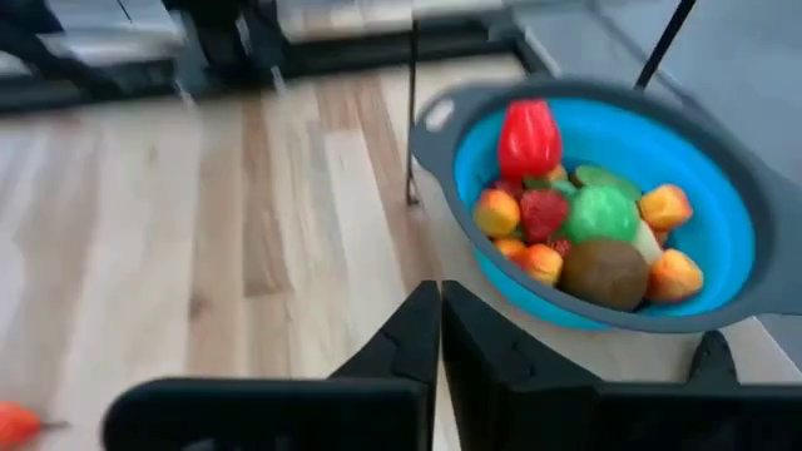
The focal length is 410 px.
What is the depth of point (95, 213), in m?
0.382
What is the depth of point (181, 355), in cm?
30.5
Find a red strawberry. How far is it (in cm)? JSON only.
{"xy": [544, 204], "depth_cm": 26.3}
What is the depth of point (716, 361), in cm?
24.7
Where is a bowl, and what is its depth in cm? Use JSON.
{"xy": [630, 135], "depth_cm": 30.5}
